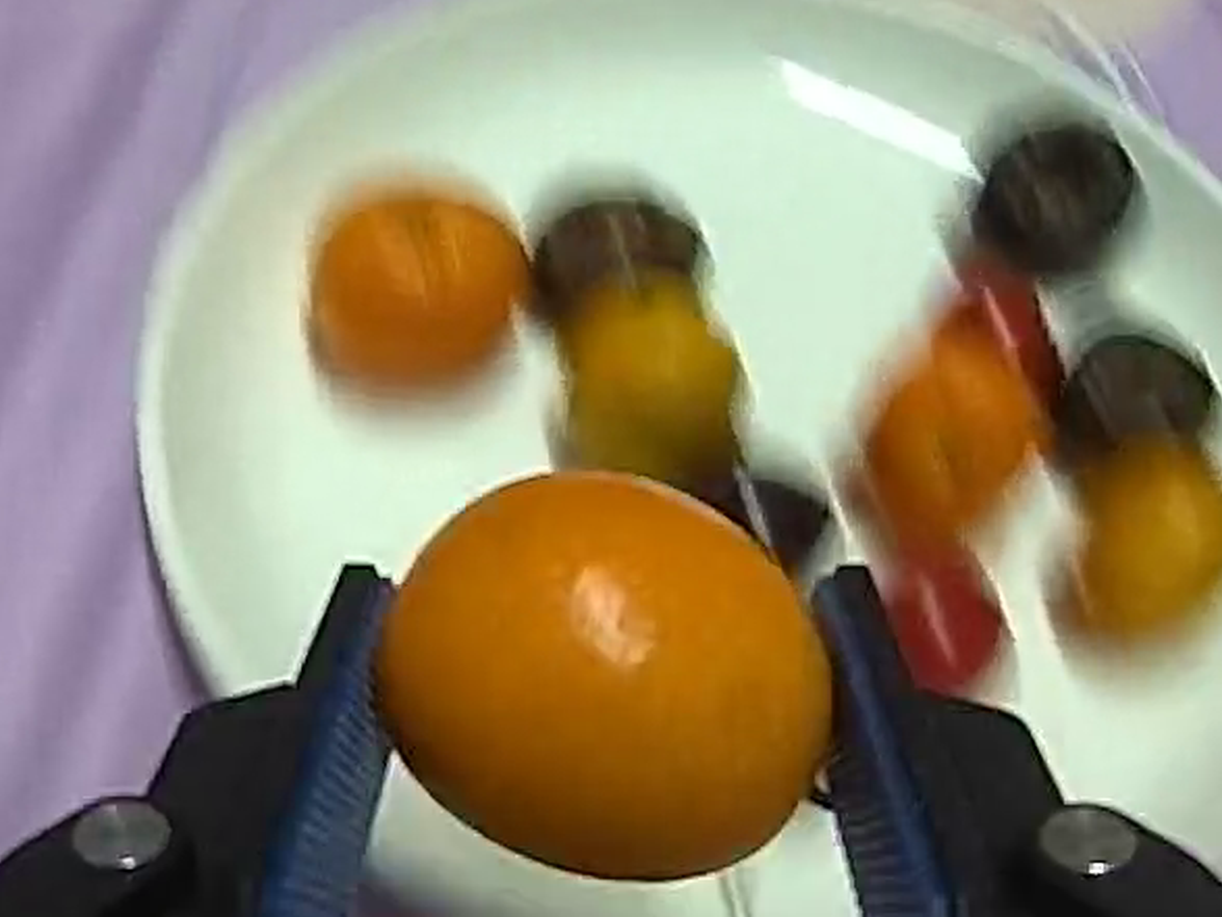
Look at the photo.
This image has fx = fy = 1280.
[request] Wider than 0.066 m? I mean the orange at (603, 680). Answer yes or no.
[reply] No.
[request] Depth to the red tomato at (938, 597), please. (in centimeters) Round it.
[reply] 21 cm.
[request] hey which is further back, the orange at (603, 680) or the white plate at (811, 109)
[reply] The white plate.
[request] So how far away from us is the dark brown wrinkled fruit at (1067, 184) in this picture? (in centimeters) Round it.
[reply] 29 cm.
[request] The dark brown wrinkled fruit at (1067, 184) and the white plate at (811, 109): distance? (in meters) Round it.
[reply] 0.07 m.
